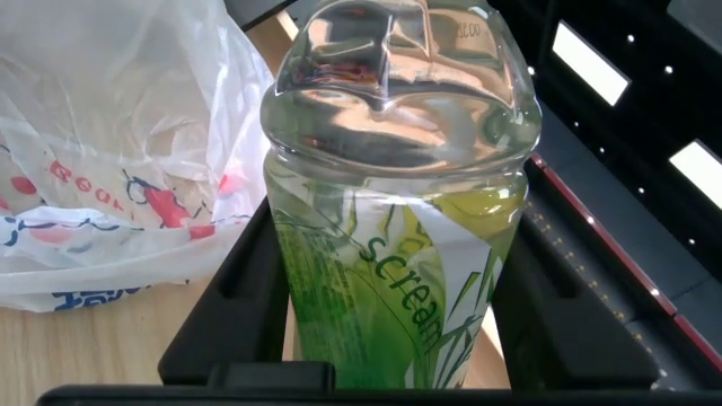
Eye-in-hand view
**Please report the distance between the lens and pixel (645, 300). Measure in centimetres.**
It's 207.1 cm away.

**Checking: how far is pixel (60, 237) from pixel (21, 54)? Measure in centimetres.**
Around 19.7 cm.

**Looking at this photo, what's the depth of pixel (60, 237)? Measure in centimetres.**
About 16.9 cm.

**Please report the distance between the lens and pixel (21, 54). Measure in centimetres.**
Its depth is about 27.0 cm.

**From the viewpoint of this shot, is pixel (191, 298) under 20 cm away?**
No

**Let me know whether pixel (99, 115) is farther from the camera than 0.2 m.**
Yes

